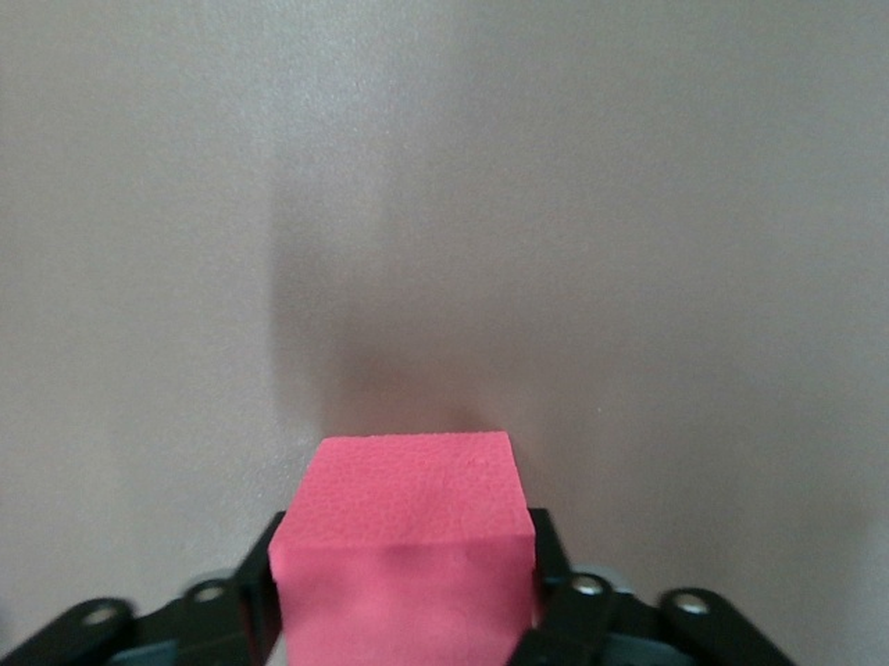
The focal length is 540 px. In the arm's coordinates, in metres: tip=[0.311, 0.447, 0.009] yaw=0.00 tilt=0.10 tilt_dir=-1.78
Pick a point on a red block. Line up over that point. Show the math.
Red block: at (403, 547)
Spot straight below the gripper: (412, 530)
Offset right in the image ≈ 0.002 m
Offset up in the image ≈ 0.026 m (measured parallel to the ground, though from here the point appears below the landing spot)
Image right, in the arm's axes = (cos(yaw), sin(yaw)) = (cos(0.00), sin(0.00)) = (1.000, 0.000)
Image up, in the arm's axes = (-sin(yaw), cos(yaw)) = (0.000, 1.000)
Move = offset right × image right + offset up × image up = 0.002 × (1.000, 0.000) + 0.026 × (0.000, 1.000) = (0.002, 0.026) m
New position = tip + move = (0.311, 0.447) + (0.002, 0.026) = (0.313, 0.473) m
Length of the move = √(0.002² + 0.026²) = 0.026 m
Lined up already (within 0.02 m)? 0.026 ≥ 0.02, so no
